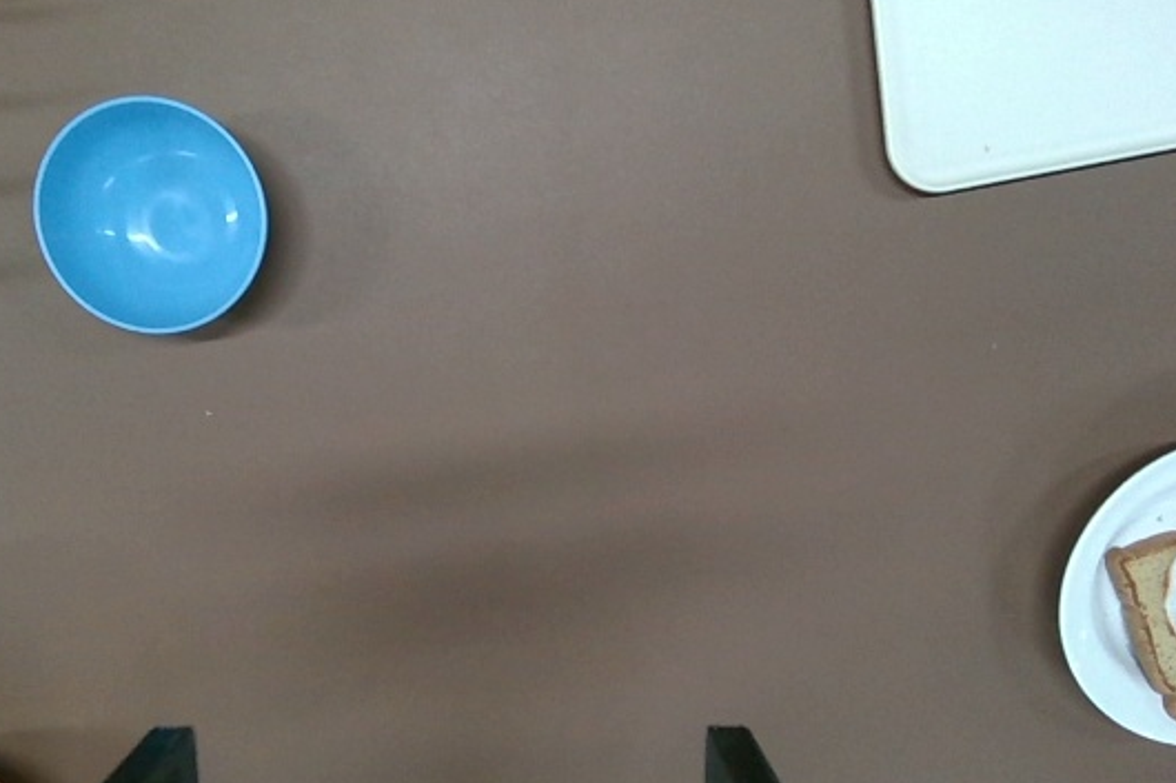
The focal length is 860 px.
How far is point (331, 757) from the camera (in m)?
0.62
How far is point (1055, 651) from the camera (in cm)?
60.9
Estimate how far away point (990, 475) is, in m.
0.58
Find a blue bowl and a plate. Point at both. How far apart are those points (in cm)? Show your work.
Blue bowl: at (149, 198), depth ≈ 53.5 cm
Plate: at (1163, 497), depth ≈ 57.9 cm
Difference across the image ≈ 69.7 cm
Depth difference = 57.9 - 53.5 = 4.4 cm
Distance = √(difference across the image² + depth difference²) = √(69.7² + 4.4²) = 69.8 cm
